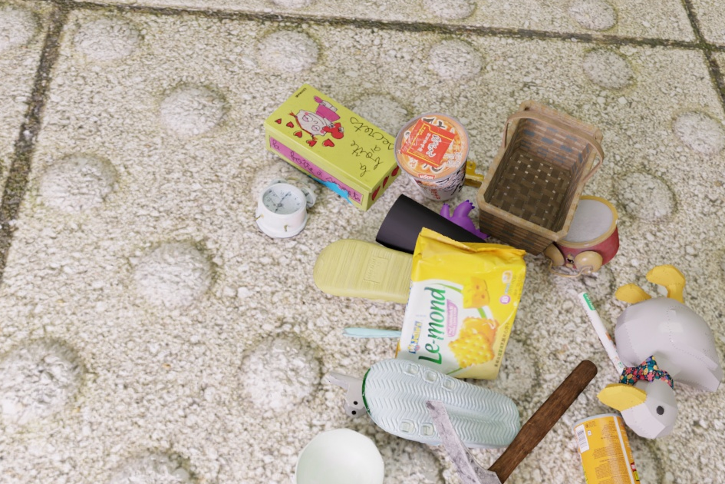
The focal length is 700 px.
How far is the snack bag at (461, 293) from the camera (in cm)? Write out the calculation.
Edges: (483, 242), (454, 377)
True size across the view ≈ 19.8 cm
Size in the image = √((483 - 454)² + (377 - 242)²) = 138 px
Depth = focal length · true size / size in the image = 700 · 19.8 / 138 = 100.4 cm
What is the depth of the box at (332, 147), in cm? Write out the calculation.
Edges: (276, 109), (391, 183)
True size across the view ≈ 23.5 cm
Size in the image = √((391 - 276)² + (183 - 109)²) = 137 px
Depth = focal length · true size / size in the image = 700 · 23.5 / 137 = 120.1 cm
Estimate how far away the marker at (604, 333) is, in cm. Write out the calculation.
Edges: (581, 292), (622, 372)
True size across the view ≈ 14.8 cm
Size in the image = √((622 - 581)² + (372 - 292)²) = 90 px
Depth = focal length · true size / size in the image = 700 · 14.8 / 90 = 115.1 cm
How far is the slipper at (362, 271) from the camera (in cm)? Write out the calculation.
Edges: (314, 265), (410, 277)
True size across the view ≈ 15.1 cm
Size in the image = √((410 - 314)² + (277 - 265)²) = 97 px
Depth = focal length · true size / size in the image = 700 · 15.1 / 97 = 109.0 cm
